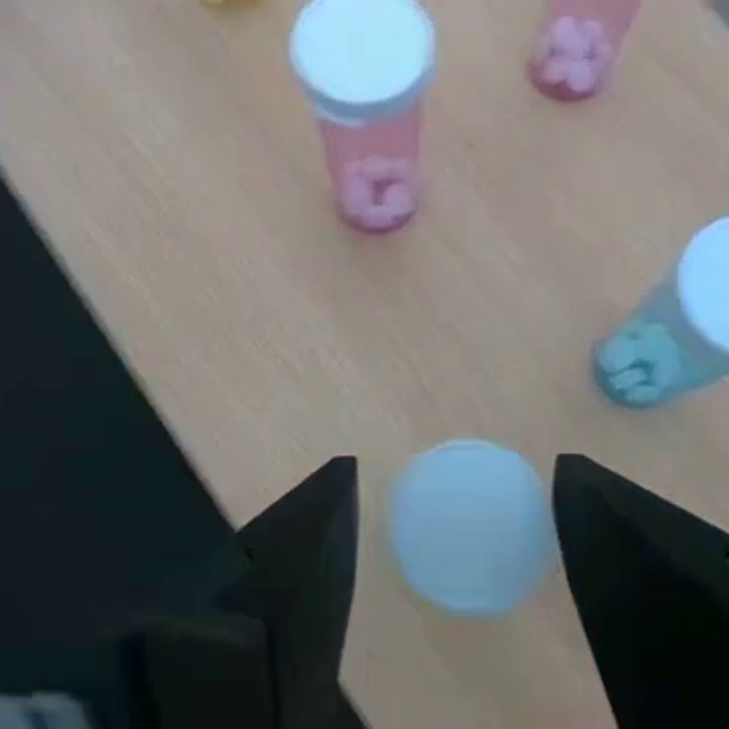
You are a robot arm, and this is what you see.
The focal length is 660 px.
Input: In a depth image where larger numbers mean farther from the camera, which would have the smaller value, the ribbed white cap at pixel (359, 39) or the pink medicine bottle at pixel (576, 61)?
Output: The ribbed white cap
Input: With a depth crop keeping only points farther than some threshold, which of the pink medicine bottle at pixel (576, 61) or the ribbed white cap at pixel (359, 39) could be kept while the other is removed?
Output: The pink medicine bottle
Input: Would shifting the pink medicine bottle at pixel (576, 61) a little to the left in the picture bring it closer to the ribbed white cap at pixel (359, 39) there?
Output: Yes
